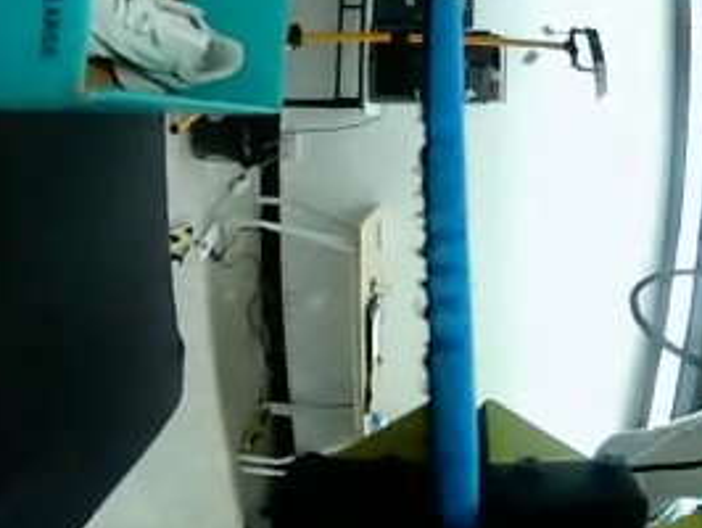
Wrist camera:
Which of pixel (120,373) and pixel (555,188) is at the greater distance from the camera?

Pixel (555,188), by depth.

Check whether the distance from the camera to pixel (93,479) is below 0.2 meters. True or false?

false

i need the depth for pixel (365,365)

The depth is 2.88 meters.

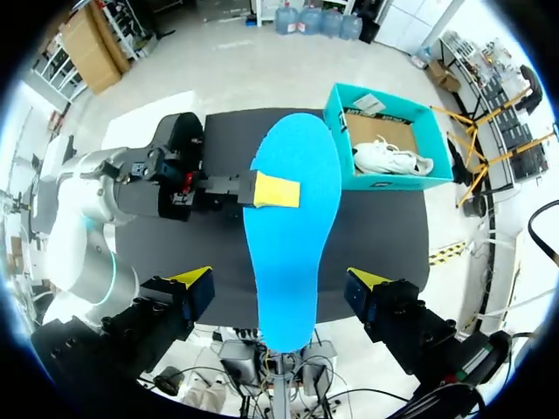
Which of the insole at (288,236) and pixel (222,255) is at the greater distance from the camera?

Pixel (222,255), by depth.

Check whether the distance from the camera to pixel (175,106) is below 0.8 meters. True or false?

true

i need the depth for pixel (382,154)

The depth is 0.48 meters.

